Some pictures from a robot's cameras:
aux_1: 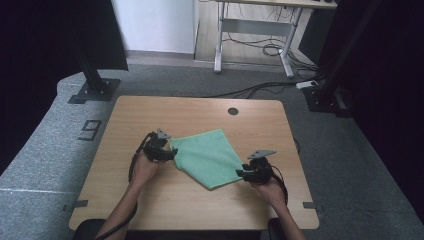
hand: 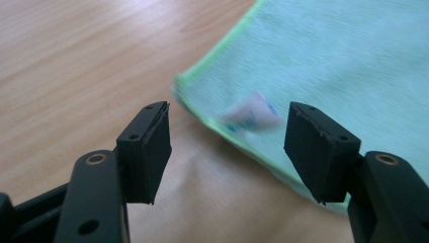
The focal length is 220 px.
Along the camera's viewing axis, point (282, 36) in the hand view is 7.1 in out.
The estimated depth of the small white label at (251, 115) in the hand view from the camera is 5.8 in.
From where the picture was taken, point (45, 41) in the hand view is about 7.5 in away.
